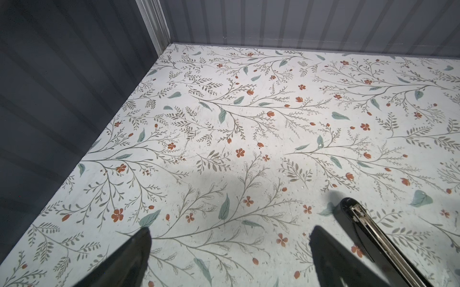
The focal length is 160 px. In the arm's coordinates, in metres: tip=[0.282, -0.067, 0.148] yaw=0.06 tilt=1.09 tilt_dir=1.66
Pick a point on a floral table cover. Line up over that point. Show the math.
Floral table cover: pixel (248, 112)
Going straight down, the gripper lands at: (235, 253)
Gap right in the image ≈ 0.034 m
Gap up in the image ≈ 0.231 m
Image right, in the arm's axes = (cos(yaw), sin(yaw)) = (cos(0.06), sin(0.06)) = (0.998, 0.060)
Image up, in the arm's axes = (-sin(yaw), cos(yaw)) = (-0.060, 0.998)
Move = gap right × image right + gap up × image up = 0.034 × (0.998, 0.060) + 0.231 × (-0.060, 0.998) = (0.020, 0.233) m
Goal = tip + move = (0.282, -0.067) + (0.020, 0.233) = (0.302, 0.166) m
Length of the move = √(0.020² + 0.233²) = 0.234 m
Lined up before the move (within 0.02 m)? 0.234 ≥ 0.02, so no
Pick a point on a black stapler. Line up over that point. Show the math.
Black stapler: pixel (360, 223)
Going straight down, the gripper lands at: (235, 253)
Gap right in the image ≈ 0.154 m
Gap up in the image ≈ 0.026 m
Image right, in the arm's axes = (cos(yaw), sin(yaw)) = (cos(0.06), sin(0.06)) = (0.998, 0.060)
Image up, in the arm's axes = (-sin(yaw), cos(yaw)) = (-0.060, 0.998)
Move = gap right × image right + gap up × image up = 0.154 × (0.998, 0.060) + 0.026 × (-0.060, 0.998) = (0.152, 0.035) m
Goal = tip + move = (0.282, -0.067) + (0.152, 0.035) = (0.434, -0.032) m
Length of the move = √(0.152² + 0.035²) = 0.156 m
Lined up before the move (within 0.02 m)? 0.156 ≥ 0.02, so no
